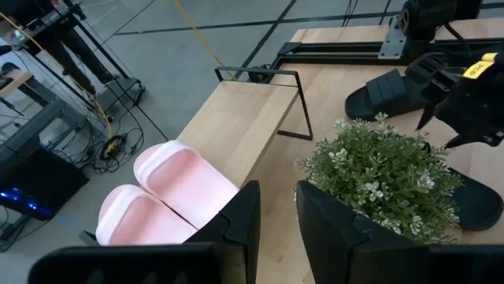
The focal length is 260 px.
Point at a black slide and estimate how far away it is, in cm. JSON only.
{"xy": [389, 95], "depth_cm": 51.3}
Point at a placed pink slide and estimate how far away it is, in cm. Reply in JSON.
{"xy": [176, 174], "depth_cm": 40.0}
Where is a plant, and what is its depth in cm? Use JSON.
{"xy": [373, 166], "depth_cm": 28.1}
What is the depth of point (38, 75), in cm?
235.3
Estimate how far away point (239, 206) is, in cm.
7.9
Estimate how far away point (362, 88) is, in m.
0.590
